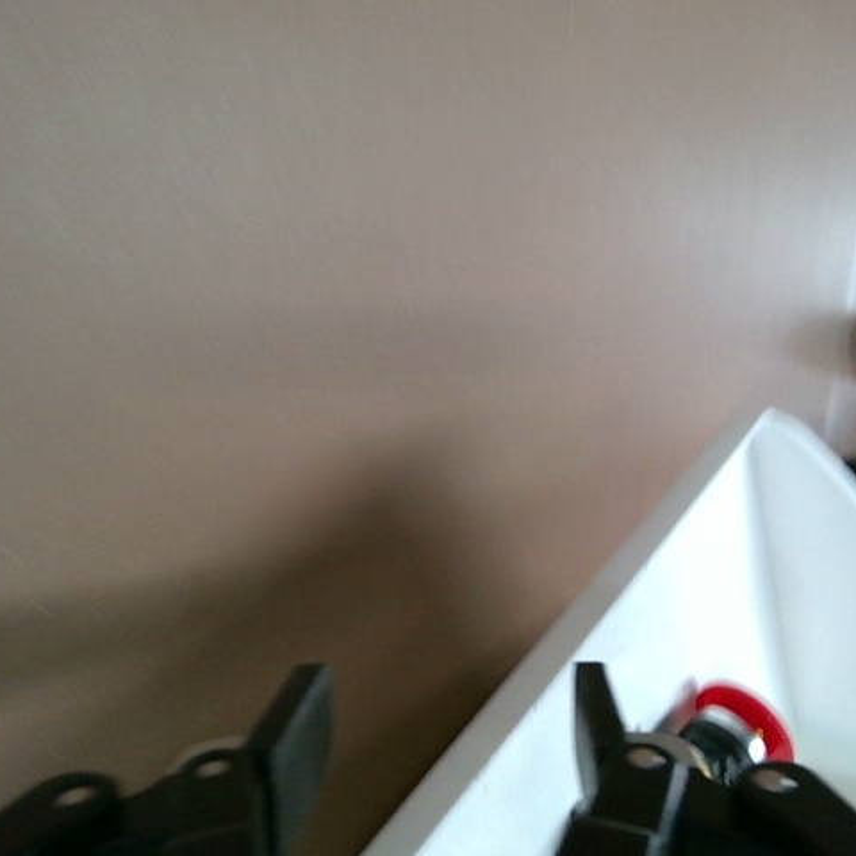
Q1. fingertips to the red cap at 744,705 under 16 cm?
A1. No.

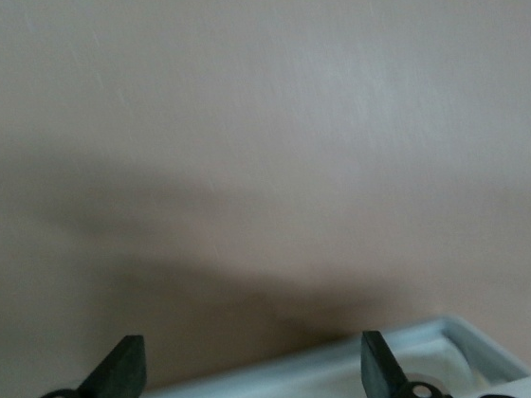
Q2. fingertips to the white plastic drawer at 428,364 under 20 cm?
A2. Yes.

